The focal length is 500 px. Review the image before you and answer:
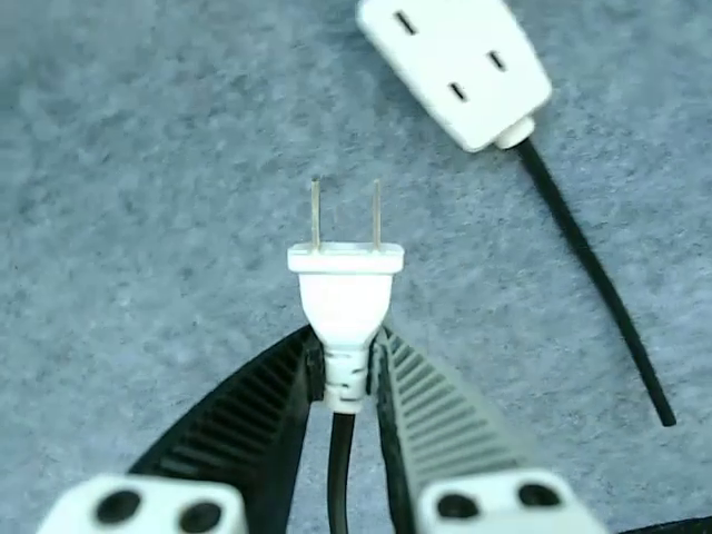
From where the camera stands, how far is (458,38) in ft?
0.398

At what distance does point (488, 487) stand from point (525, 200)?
108mm

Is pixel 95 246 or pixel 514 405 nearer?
pixel 95 246

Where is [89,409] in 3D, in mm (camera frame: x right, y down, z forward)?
(-109, 58, 207)

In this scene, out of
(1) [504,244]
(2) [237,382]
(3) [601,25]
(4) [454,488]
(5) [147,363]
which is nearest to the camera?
(4) [454,488]

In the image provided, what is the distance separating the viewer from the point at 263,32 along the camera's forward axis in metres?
0.139

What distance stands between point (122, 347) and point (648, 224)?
0.191 meters

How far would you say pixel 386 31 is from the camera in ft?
0.395

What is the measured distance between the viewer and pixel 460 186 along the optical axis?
0.523 ft

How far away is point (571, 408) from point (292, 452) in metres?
0.146

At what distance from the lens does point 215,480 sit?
0.079 m

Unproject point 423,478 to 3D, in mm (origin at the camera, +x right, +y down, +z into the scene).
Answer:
(10, 33, 78)

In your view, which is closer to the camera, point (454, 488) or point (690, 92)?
point (454, 488)

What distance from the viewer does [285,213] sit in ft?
0.539

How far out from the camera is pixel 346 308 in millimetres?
117

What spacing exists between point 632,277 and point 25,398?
0.776ft

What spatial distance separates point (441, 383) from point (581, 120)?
0.314 feet

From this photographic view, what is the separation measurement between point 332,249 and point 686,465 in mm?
202

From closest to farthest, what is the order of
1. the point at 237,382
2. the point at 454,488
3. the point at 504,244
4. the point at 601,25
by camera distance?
1. the point at 454,488
2. the point at 237,382
3. the point at 601,25
4. the point at 504,244

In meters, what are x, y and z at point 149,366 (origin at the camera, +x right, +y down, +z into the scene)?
(-0.080, 0.038, 0.195)

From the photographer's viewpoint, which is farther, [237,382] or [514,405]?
[514,405]

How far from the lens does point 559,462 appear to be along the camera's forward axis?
0.717 ft

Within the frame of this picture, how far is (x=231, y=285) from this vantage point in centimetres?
17.7
